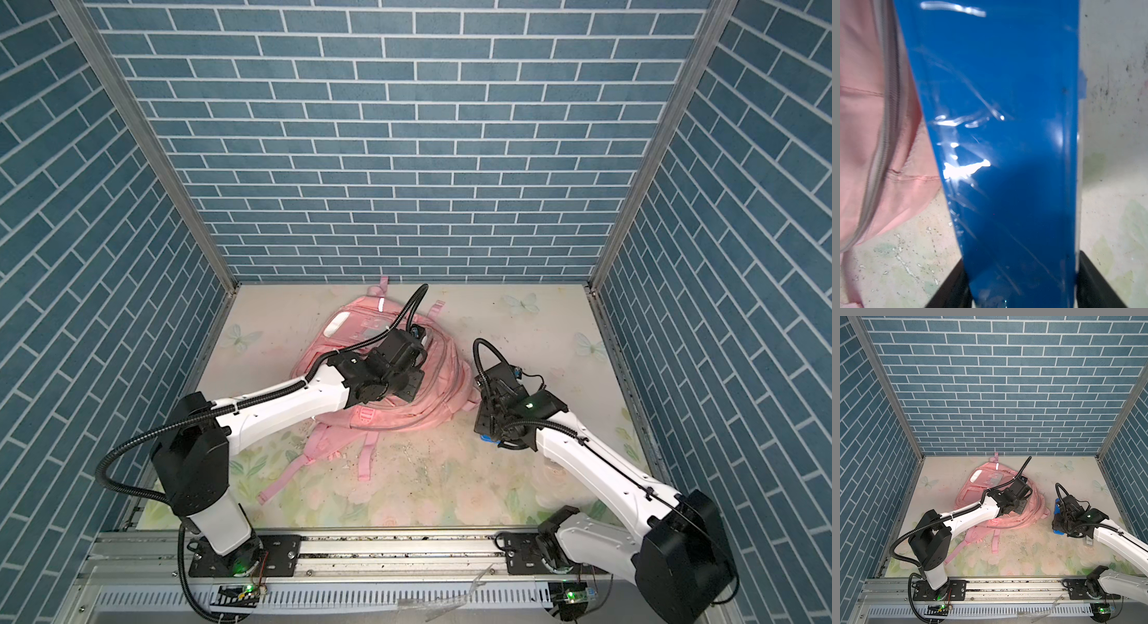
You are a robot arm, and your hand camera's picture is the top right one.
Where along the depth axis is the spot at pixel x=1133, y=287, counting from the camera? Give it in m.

around 0.149m

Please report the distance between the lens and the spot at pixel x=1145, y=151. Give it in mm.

around 143mm

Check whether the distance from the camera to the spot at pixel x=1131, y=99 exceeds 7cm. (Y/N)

Y

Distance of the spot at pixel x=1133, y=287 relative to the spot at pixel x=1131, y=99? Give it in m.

around 0.175m

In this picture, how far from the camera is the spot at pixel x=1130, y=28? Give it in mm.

around 147mm

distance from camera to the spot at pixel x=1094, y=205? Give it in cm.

around 16.0cm

